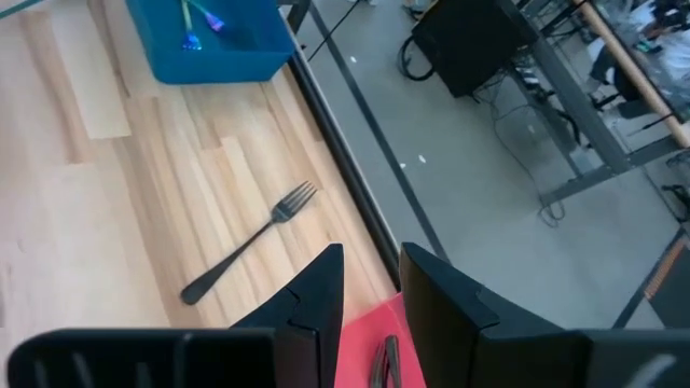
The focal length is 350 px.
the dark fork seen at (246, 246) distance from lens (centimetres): 40.6
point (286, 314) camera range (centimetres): 6.3
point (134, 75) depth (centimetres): 42.6
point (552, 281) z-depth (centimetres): 210.7
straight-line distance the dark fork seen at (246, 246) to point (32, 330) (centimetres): 19.5
